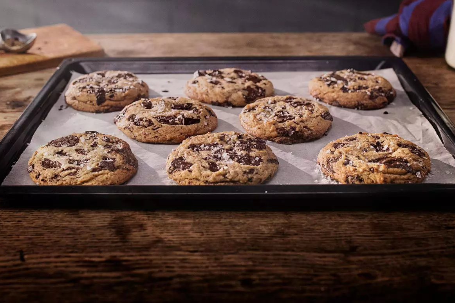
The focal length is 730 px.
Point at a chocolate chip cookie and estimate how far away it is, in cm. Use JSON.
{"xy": [222, 160], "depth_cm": 65.6}
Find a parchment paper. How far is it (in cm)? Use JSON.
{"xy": [228, 119], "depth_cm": 77.4}
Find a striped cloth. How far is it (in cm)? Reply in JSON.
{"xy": [416, 24], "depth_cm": 91.8}
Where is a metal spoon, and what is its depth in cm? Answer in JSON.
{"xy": [0, 37], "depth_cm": 92.4}
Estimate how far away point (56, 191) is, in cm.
60.4
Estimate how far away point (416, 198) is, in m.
0.604
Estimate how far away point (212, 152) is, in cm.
66.8
